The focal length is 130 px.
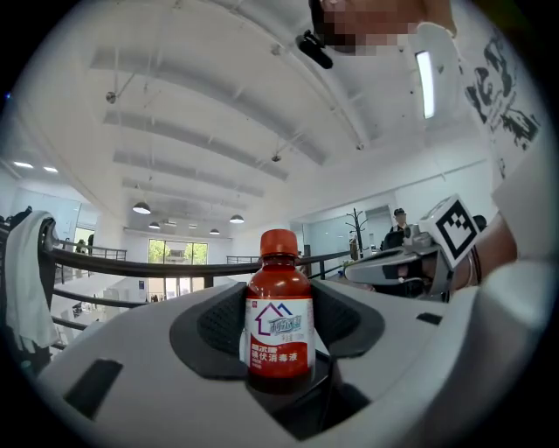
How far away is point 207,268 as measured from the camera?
768mm

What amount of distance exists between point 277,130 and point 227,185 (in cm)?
300.0

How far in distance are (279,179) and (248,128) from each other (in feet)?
7.643

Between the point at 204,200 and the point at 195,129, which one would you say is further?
the point at 204,200

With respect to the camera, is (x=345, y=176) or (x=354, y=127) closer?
(x=354, y=127)

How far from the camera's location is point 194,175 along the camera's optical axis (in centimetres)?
402.2

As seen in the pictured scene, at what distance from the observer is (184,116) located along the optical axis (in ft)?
6.956

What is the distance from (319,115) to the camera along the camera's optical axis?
2.366 meters

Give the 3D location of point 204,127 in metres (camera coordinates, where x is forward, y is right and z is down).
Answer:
(2.544, -1.806, -2.284)

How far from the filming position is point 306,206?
4471mm

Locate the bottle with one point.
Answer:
(278,314)

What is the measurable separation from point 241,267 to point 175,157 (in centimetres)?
437.6

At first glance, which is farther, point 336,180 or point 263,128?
point 336,180

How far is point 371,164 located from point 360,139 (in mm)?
762

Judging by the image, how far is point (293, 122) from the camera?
8.603ft

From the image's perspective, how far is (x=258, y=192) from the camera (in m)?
5.835

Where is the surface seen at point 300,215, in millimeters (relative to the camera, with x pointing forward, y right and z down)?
(4595, 762, -202)

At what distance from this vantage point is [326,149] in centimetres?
343.7
